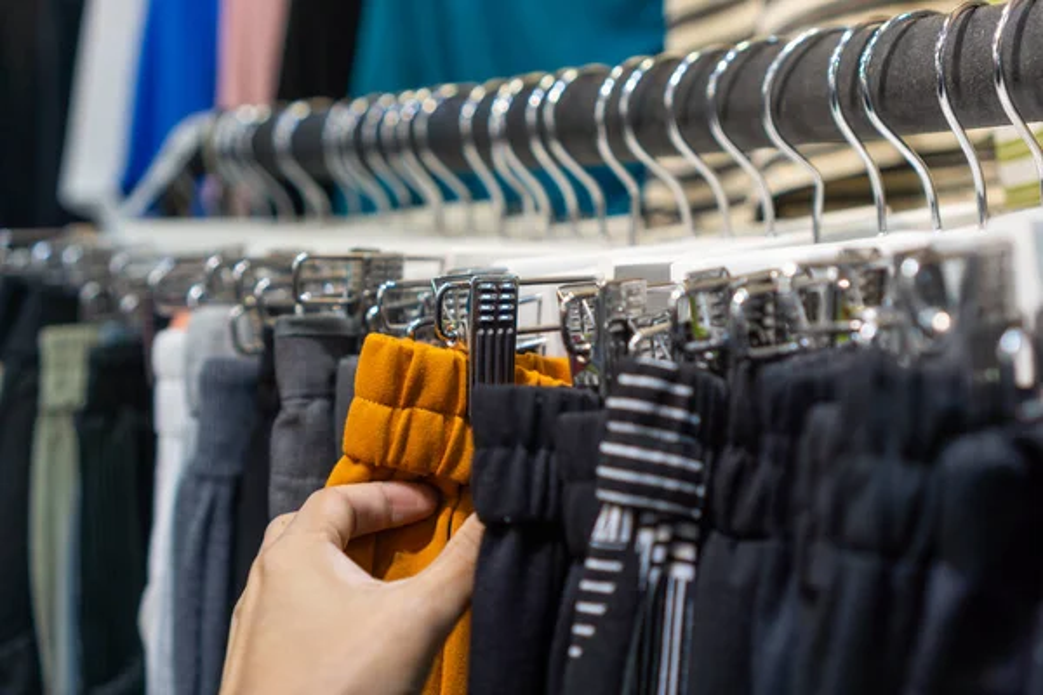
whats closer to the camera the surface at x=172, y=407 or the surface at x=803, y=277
surface at x=803, y=277

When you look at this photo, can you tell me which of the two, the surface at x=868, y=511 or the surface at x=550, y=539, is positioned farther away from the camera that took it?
surface at x=550, y=539

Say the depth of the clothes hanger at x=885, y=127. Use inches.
31.2

